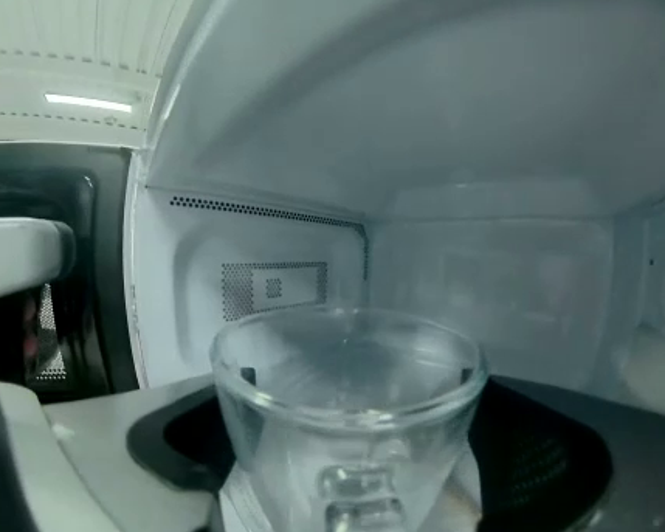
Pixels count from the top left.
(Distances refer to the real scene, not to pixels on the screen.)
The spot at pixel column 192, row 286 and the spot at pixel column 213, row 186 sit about 83mm from each other.
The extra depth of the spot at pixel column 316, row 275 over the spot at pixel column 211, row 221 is 117mm.
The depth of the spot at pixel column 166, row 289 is 159mm.
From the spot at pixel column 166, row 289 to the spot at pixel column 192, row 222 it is 54mm.
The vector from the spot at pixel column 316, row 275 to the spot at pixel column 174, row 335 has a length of 177mm.
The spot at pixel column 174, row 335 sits 170mm from the camera.
